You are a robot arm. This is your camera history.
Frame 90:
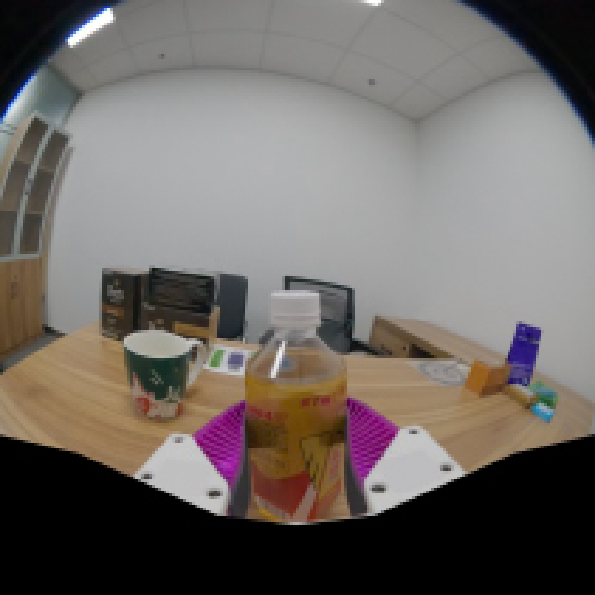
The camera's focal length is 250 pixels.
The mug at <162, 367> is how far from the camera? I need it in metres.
0.22 m.

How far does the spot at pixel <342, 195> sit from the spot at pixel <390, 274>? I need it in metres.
0.69 m.

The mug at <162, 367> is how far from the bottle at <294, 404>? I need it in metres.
0.19 m.

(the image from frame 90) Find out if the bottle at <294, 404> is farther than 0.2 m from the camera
Nope.

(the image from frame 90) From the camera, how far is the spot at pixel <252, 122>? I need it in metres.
1.40 m.

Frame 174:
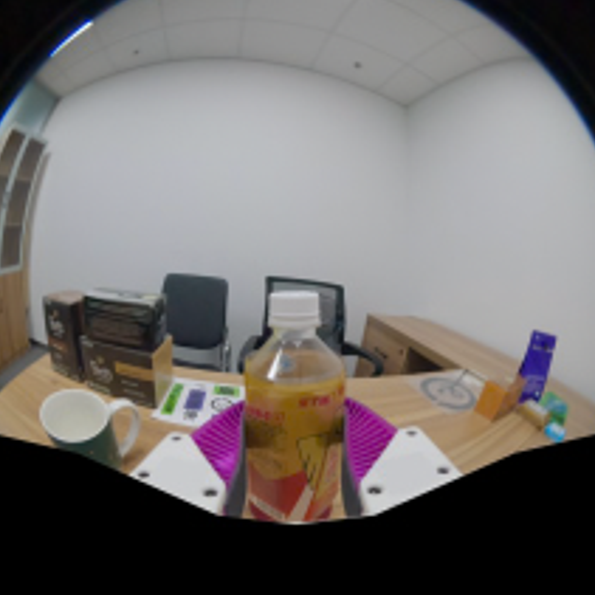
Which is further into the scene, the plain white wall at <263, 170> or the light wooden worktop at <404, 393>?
The plain white wall.

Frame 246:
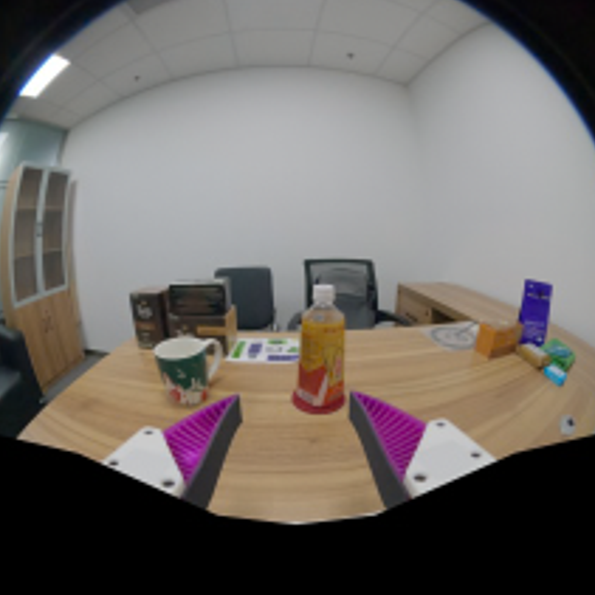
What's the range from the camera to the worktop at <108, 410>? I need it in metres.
0.28 m.

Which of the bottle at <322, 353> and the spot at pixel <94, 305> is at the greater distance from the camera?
The spot at pixel <94, 305>.

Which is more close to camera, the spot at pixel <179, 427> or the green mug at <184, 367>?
The spot at pixel <179, 427>.

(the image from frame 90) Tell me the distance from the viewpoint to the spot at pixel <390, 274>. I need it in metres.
1.79 m.

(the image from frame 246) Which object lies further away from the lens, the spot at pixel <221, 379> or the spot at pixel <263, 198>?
The spot at pixel <263, 198>.

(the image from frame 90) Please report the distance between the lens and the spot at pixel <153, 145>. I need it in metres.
1.26 m.

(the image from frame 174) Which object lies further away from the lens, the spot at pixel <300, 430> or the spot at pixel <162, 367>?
The spot at pixel <162, 367>.

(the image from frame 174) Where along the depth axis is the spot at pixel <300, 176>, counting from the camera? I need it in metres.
1.43 m.

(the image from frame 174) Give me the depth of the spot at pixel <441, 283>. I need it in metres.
1.34 m.

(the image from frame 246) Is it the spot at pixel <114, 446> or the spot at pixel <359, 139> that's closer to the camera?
The spot at pixel <114, 446>.

